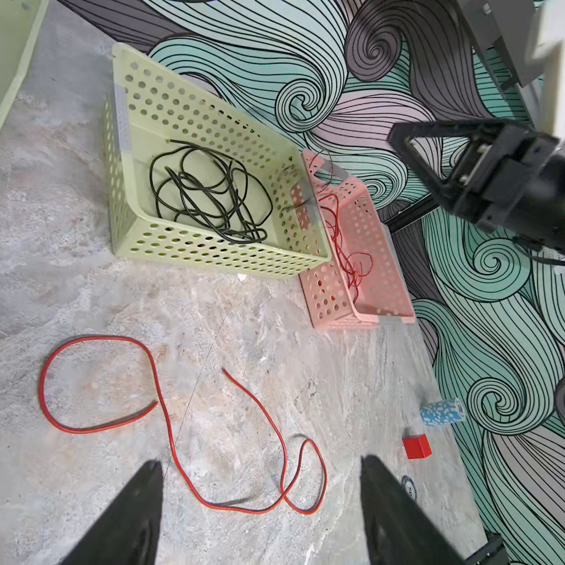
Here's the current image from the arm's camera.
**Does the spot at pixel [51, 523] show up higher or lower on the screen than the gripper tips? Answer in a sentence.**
In the image, the spot at pixel [51, 523] appears lower than the gripper tips.

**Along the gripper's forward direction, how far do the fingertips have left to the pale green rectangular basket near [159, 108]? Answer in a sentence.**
In the pointing direction, the distance still to close between the jaws and the pale green rectangular basket near [159, 108] is 40 centimeters.

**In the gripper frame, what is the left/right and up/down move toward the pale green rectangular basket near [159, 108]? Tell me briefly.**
The gripper should go 13 centimeters left and 10 centimeters up.

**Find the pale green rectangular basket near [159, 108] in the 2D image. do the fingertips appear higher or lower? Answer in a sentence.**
In the 2D image, the fingertips appear lower than the pale green rectangular basket near [159, 108].

